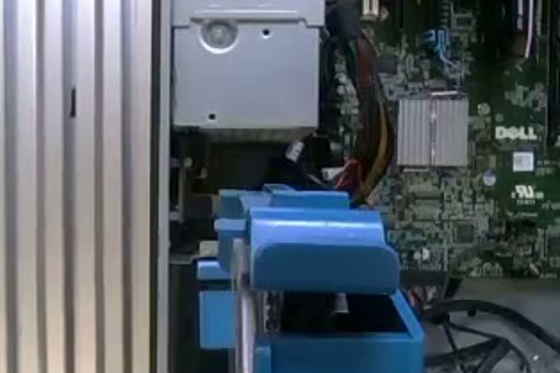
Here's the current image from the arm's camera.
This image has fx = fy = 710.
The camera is forty-seven centimetres above the tabletop.
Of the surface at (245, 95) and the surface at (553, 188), the surface at (245, 95) is higher.
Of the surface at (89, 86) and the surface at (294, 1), the surface at (89, 86) is lower.
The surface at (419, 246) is two centimetres above the tabletop.
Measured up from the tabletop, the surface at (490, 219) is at two centimetres.
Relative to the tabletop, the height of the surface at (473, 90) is two centimetres.
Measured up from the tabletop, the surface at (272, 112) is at sixteen centimetres.
